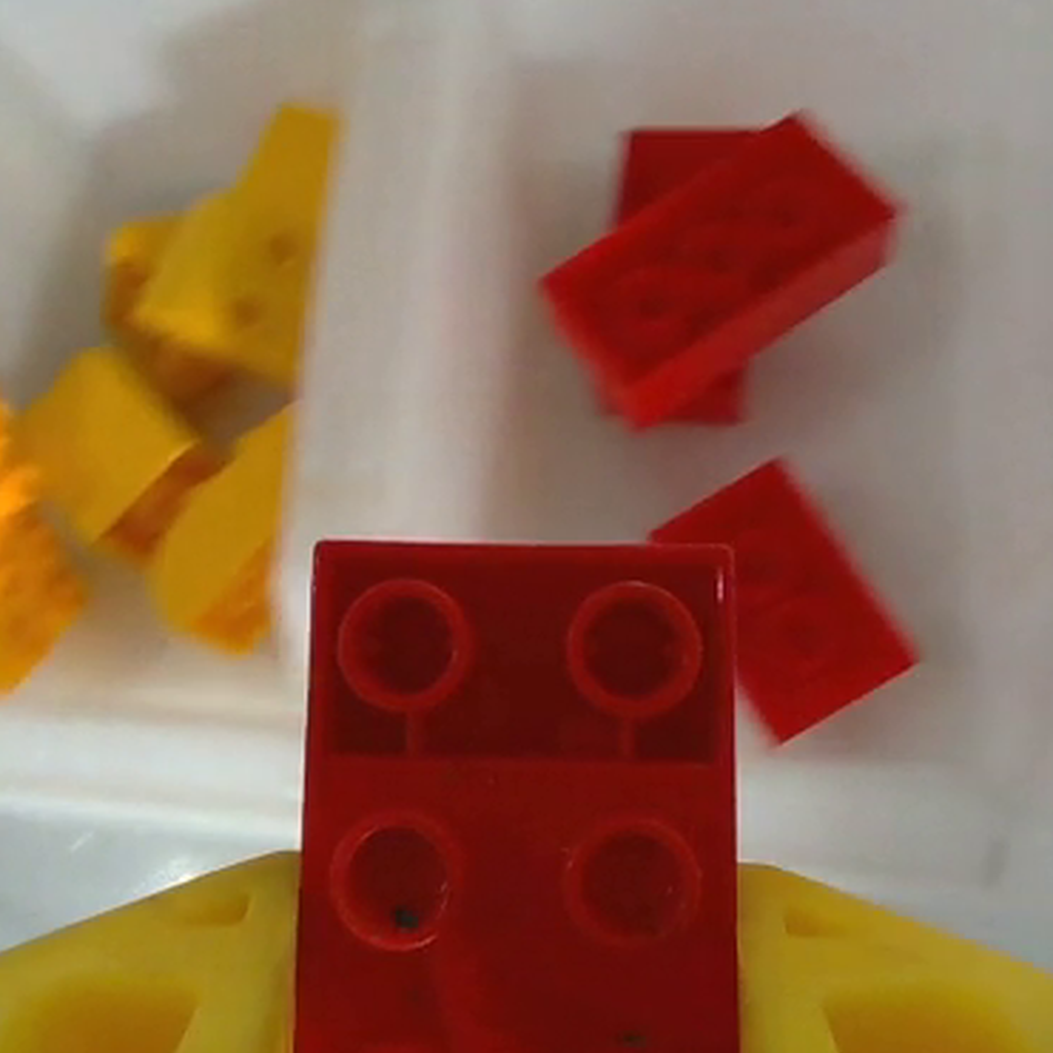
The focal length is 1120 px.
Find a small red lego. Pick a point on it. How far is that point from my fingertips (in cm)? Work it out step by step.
Where the fingertips would meet: pixel (516, 925), depth: about 9.3 cm
Small red lego: pixel (670, 300), depth: about 21.5 cm
Ahead = object depth - fingertip depth = 21.5 - 9.3 = 12.2 cm
Right of the fingertips: about 3.0 cm
Down from the fingertips: about -7.3 cm
Straight-line distance = sqrt(ahead^2 + right^2 + down^2) = sqrt(12.2^2 + 3.0^2 + (-7.3)^2) = 14.5 cm
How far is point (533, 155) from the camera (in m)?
0.265
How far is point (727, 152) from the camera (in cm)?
24.4
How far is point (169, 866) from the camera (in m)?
0.254
